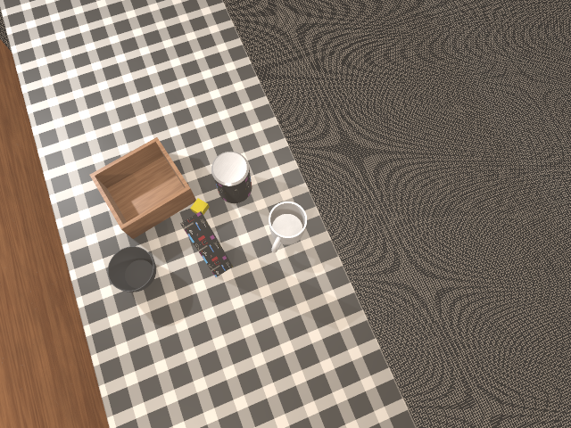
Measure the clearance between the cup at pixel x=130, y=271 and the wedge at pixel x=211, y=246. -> 8.3 centimeters
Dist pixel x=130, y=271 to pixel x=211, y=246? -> 19.3 centimeters
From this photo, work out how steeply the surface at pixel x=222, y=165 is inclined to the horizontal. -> 0°
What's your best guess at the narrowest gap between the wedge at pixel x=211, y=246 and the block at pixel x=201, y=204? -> 5.2 centimeters
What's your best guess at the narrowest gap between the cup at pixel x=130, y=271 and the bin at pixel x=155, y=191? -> 3.4 centimeters
